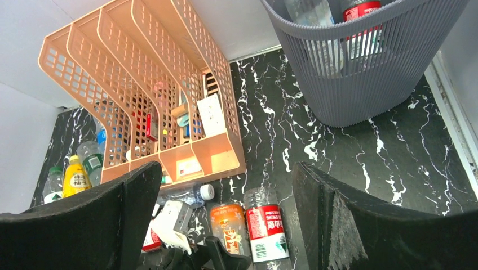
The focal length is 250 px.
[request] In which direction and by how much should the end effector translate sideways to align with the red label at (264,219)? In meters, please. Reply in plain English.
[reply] The left/right displacement of the red label at (264,219) relative to the tool tip is 0.054 m right.
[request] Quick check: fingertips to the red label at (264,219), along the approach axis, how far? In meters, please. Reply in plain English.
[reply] Moving straight along its axis, the tool tip reaches the level of the red label at (264,219) after 0.078 m.
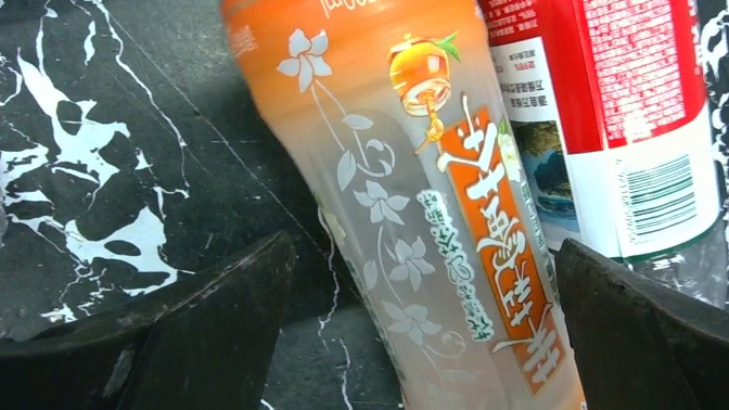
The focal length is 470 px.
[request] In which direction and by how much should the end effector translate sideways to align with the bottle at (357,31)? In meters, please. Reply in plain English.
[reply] The left/right displacement of the bottle at (357,31) relative to the tool tip is 0.013 m left.
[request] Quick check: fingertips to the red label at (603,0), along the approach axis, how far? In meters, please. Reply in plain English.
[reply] Moving straight along its axis, the tool tip reaches the level of the red label at (603,0) after 0.033 m.
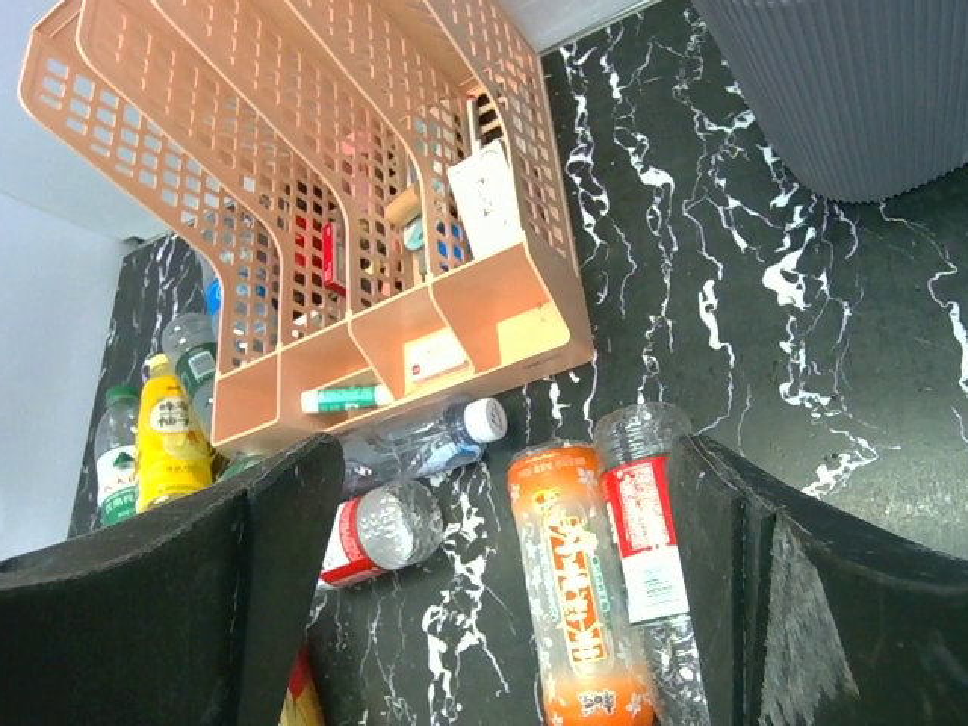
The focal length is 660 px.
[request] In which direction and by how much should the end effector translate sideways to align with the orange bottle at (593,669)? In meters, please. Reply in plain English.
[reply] The left/right displacement of the orange bottle at (593,669) relative to the tool tip is 0.039 m right.
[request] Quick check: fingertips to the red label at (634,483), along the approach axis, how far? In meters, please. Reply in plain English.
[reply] Moving straight along its axis, the tool tip reaches the level of the red label at (634,483) after 0.111 m.
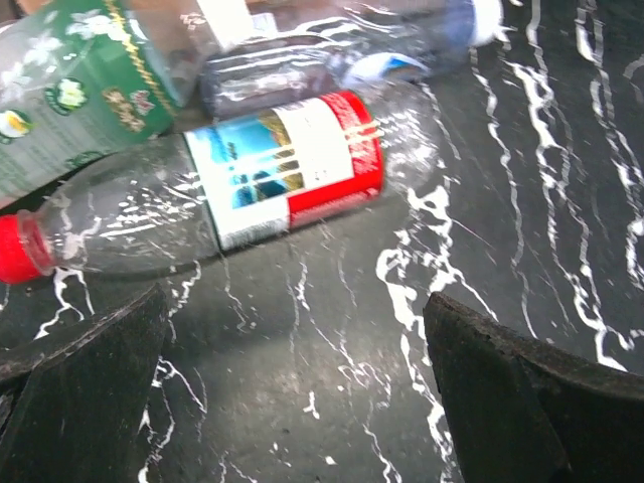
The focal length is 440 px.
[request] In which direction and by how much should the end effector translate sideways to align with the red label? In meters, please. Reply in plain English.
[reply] The left/right displacement of the red label relative to the tool tip is 0.024 m right.
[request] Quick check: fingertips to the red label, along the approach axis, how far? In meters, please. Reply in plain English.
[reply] Moving straight along its axis, the tool tip reaches the level of the red label after 0.079 m.
